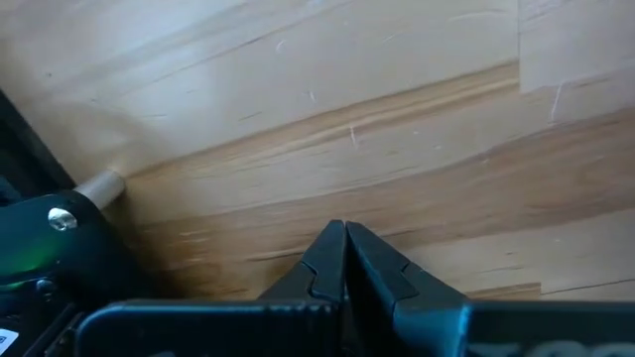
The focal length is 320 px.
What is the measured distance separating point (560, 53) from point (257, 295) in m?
0.15

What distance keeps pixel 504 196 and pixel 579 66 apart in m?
0.05

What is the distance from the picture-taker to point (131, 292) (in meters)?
0.14

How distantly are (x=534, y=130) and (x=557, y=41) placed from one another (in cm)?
2.7

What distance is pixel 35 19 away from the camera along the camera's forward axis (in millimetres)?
101

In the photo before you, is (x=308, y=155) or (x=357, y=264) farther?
(x=308, y=155)

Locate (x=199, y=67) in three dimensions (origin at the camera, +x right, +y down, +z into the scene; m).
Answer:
(-0.039, -0.037, 0.104)

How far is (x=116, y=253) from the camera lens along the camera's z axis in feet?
0.42

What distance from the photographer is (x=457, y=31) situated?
9.2 cm

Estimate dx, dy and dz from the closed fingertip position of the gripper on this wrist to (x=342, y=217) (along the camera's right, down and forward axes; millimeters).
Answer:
(-1, -4, 20)

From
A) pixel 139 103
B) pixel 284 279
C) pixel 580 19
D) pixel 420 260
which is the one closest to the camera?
pixel 284 279

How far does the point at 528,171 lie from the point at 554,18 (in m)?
0.05

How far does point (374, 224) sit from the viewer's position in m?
0.13

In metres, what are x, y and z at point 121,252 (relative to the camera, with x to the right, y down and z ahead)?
(-0.080, 0.029, 0.129)

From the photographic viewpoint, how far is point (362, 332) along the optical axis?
0.265ft

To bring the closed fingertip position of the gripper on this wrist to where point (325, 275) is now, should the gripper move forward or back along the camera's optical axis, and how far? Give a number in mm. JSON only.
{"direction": "back", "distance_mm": 43}

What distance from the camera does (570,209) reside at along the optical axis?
11.9 centimetres

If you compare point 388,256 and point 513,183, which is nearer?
point 388,256

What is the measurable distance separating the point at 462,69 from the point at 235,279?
0.13 meters

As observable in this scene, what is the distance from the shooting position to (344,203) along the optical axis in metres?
0.13

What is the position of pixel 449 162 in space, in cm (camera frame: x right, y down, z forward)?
(4.6, -0.7, 11.3)

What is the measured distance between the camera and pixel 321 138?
113 millimetres

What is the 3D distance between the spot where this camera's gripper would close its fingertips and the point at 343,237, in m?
0.02

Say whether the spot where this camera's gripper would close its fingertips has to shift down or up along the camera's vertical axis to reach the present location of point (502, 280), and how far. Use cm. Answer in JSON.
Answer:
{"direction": "down", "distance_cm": 2.4}

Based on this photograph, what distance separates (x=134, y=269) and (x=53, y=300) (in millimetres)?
30

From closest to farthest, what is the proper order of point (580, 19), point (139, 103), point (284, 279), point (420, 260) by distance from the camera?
point (284, 279), point (580, 19), point (139, 103), point (420, 260)

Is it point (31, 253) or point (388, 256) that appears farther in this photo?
point (31, 253)
